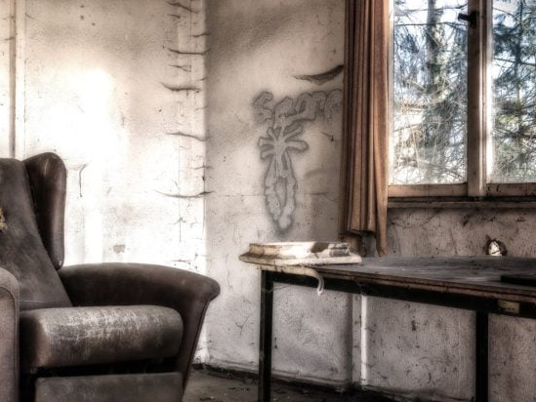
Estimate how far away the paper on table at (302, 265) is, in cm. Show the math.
Opposite edges: (239, 257), (362, 261)
Real size ≈ 32.8 cm
Size in the image = √((362 − 239)² + (261 − 257)²) = 123 px
Focal length ≈ 830 px
Depth = focal length × real size / size in the image = 830 × 32.8 / 123 = 221.3 cm
